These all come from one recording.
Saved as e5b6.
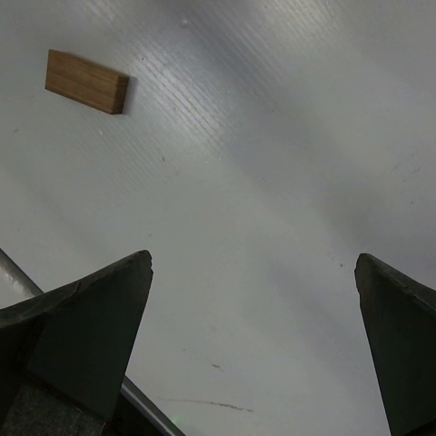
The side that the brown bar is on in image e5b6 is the left.
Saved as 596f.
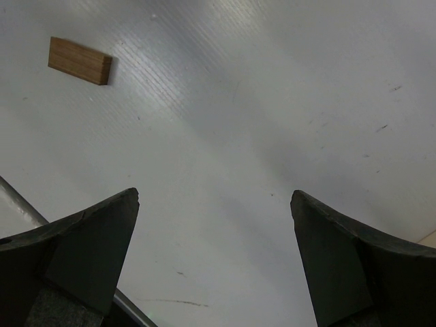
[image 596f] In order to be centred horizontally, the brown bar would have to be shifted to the right.
